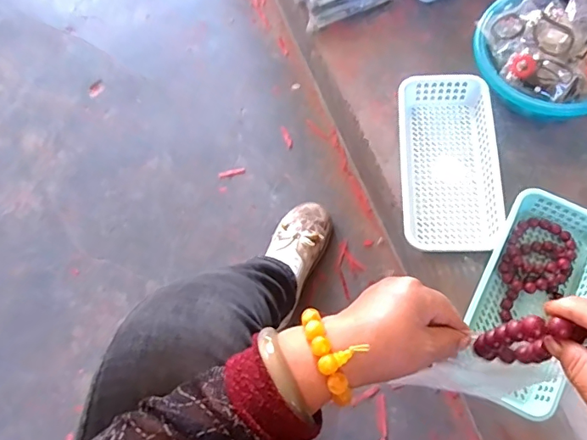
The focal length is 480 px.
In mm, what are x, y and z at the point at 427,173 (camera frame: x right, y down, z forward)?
(194, -67, 679)

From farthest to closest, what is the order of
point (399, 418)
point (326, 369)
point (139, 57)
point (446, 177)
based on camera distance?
point (139, 57) > point (399, 418) > point (446, 177) > point (326, 369)

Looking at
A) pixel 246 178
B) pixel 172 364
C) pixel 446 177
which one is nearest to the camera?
pixel 172 364

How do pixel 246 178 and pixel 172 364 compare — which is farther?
pixel 246 178

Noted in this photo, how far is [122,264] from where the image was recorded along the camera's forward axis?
3.022 feet

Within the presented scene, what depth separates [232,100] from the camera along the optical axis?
0.996 metres

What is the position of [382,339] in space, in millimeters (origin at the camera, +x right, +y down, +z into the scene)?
(60, 79, 315)

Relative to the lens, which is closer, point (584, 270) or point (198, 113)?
point (584, 270)

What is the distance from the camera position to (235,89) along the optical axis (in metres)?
1.004

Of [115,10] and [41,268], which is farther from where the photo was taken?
[115,10]

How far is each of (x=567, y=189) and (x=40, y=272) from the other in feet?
2.967

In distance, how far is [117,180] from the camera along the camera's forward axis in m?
0.965

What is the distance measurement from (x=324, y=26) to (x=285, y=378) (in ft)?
2.138

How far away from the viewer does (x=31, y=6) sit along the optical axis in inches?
44.58

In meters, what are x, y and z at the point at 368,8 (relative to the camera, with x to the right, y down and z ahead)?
(0.127, -0.353, 0.793)

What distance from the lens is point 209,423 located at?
1.001 ft

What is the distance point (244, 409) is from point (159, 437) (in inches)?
2.09

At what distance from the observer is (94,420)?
367 millimetres

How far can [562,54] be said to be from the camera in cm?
62.1

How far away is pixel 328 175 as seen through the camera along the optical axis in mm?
912

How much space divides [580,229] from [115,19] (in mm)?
1036

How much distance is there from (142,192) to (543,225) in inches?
27.90

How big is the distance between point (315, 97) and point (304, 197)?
21.1cm
